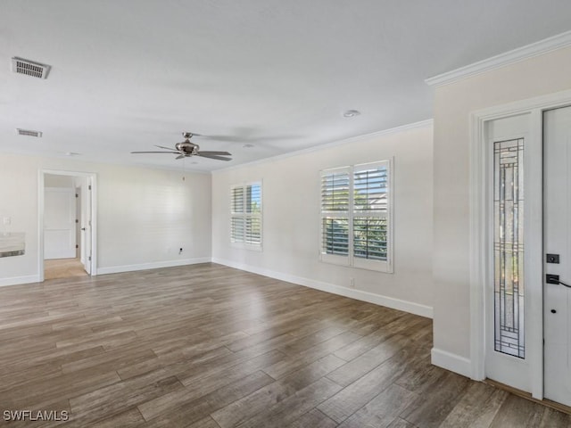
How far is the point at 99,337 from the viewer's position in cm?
324

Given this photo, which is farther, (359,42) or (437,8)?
(359,42)

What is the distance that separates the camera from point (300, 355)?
283 cm

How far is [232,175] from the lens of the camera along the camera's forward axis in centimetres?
749

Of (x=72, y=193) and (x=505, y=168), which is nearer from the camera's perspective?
(x=505, y=168)

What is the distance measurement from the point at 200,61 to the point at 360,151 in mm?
2961

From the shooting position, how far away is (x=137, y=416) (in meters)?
1.97

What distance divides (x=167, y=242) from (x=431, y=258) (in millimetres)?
6232

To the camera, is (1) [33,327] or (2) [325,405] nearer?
(2) [325,405]

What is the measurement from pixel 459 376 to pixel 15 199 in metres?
7.56

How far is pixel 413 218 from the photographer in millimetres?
4008

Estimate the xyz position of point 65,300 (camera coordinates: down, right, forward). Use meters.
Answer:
(1.37, -3.45, 4.61)

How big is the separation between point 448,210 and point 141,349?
3.22 meters

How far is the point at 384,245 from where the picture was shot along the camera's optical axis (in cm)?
429

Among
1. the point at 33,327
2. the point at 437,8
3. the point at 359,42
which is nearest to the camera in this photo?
the point at 437,8

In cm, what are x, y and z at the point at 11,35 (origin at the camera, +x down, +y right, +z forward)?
(-118, -180, 193)

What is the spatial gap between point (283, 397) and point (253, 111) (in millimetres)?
2869

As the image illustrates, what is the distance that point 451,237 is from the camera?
8.38ft

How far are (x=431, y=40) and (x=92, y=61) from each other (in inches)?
99.6

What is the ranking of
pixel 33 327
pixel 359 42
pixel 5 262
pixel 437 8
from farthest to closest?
pixel 5 262 > pixel 33 327 > pixel 359 42 > pixel 437 8

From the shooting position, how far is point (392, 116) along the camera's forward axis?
3611 mm

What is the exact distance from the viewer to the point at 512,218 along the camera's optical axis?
2299 mm

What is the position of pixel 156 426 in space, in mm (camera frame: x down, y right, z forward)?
(1361, -824, 1878)
